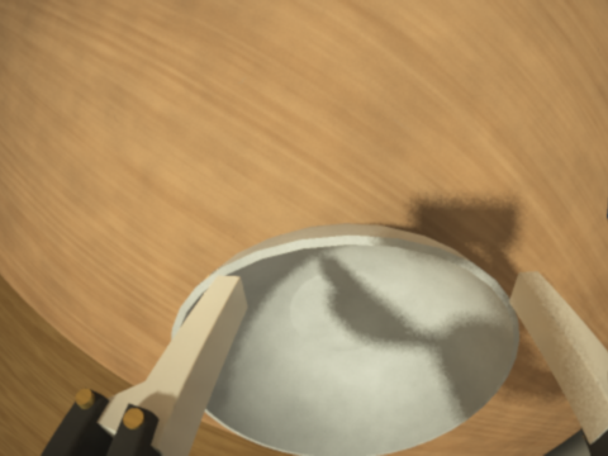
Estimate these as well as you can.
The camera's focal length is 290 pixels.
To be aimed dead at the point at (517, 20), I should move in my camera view up.
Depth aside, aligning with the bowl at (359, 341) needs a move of 0.4 cm left and 9.2 cm down.
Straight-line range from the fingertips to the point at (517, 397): 29.1 cm.
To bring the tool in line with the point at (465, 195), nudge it right.
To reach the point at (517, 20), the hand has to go right.
